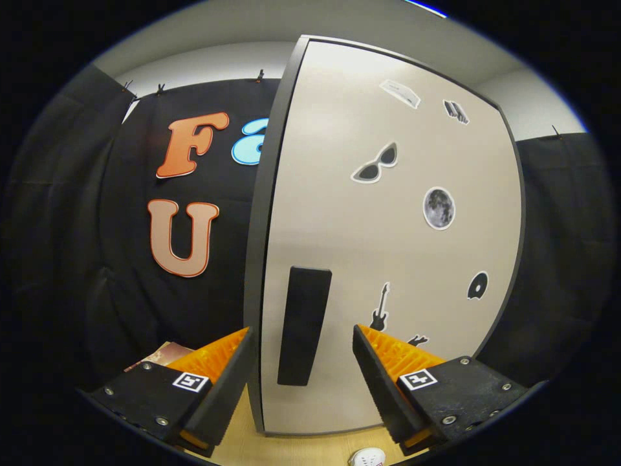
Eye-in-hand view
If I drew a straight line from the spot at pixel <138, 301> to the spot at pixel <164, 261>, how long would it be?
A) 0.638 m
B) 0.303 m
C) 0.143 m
B
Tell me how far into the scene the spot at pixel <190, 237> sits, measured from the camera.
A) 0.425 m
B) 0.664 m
B
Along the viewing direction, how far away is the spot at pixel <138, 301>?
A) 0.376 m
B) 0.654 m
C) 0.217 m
B
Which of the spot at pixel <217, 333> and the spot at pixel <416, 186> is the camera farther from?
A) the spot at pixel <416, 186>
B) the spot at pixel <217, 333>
B
